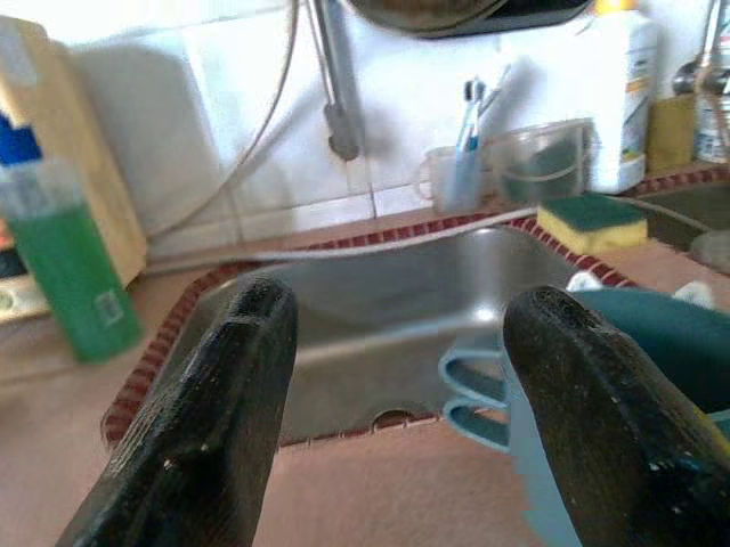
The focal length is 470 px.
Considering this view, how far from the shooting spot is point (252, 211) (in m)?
0.632

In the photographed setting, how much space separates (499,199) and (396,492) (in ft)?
1.404

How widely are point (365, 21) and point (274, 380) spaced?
0.571m

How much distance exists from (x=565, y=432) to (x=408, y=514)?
0.168 meters

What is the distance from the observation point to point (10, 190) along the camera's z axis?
0.349 meters

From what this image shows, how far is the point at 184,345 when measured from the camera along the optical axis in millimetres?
451

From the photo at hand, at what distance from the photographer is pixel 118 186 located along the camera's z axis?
1.806 feet

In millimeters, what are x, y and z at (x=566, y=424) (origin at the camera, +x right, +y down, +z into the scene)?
(33, 26, 78)

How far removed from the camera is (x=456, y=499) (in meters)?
0.222

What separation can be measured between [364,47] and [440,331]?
37.7 centimetres

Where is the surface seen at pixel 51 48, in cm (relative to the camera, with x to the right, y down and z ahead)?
(-32.5, -22.8, 46.7)

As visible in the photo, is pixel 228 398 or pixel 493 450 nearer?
pixel 228 398

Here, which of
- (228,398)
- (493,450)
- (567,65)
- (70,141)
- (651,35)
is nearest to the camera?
(228,398)

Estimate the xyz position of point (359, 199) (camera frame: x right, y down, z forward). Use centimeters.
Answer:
(-1.4, -10.1, 64.3)

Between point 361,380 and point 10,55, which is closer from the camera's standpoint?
point 10,55

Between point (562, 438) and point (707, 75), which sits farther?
point (707, 75)

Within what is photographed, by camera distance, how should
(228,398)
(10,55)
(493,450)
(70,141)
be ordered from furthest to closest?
1. (70,141)
2. (10,55)
3. (493,450)
4. (228,398)

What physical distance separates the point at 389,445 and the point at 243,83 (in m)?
0.485

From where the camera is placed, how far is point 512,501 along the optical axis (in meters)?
0.216

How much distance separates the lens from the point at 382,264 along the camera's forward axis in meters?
0.586

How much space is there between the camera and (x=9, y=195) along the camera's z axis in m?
0.349

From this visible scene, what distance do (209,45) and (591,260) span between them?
49.6 centimetres

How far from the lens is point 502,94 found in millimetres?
606
